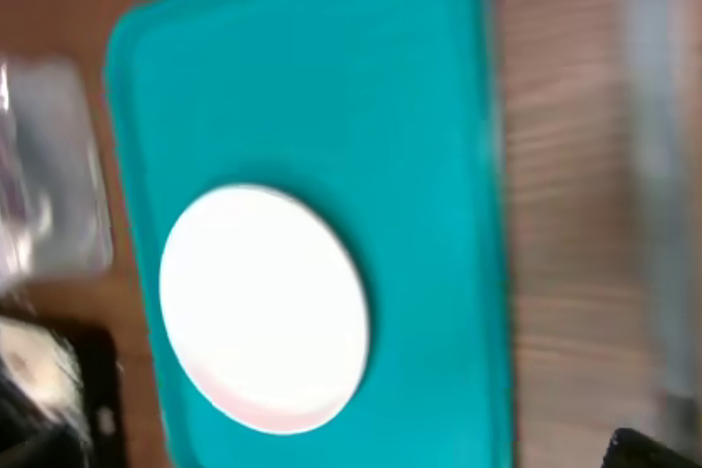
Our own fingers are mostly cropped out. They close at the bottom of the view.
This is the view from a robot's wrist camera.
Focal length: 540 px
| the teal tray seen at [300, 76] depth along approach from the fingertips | 0.31 m |
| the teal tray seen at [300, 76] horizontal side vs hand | left |
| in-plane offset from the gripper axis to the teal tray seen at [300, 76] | left: 0.03 m and up: 0.03 m |
